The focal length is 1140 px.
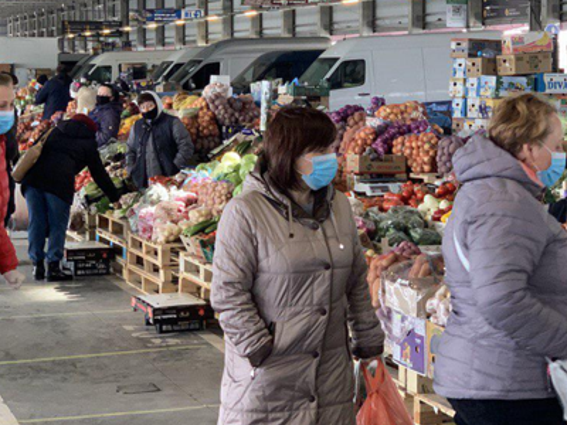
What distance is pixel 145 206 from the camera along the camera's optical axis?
9.56 meters

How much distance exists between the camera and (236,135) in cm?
1091

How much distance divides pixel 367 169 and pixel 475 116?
1609 millimetres

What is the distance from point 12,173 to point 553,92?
15.9ft

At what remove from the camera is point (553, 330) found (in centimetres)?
284

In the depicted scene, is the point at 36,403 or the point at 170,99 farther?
the point at 170,99

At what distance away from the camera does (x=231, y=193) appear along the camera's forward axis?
861 centimetres

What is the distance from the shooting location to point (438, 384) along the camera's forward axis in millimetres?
3073

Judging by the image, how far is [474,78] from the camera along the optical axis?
1038cm

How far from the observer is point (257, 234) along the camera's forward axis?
3.24m

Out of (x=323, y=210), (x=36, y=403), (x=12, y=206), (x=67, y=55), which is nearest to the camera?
(x=323, y=210)

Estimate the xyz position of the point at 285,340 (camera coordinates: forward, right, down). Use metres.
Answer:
(3.25, 0.01, 0.36)

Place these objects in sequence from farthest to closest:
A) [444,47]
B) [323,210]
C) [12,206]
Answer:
1. [444,47]
2. [12,206]
3. [323,210]

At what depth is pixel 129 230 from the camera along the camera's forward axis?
9.89m

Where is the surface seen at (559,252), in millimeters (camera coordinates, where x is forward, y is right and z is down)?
(2938, 711, 104)

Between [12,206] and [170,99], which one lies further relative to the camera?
[170,99]

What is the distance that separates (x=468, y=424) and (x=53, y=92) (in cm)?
1490

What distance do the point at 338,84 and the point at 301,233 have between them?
14427 mm

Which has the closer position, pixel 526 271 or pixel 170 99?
pixel 526 271

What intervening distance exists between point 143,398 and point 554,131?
3676 mm

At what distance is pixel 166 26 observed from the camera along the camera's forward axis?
46.3 m

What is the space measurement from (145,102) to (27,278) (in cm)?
186

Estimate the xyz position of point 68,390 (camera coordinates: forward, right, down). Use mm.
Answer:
(6348, -1187, 984)
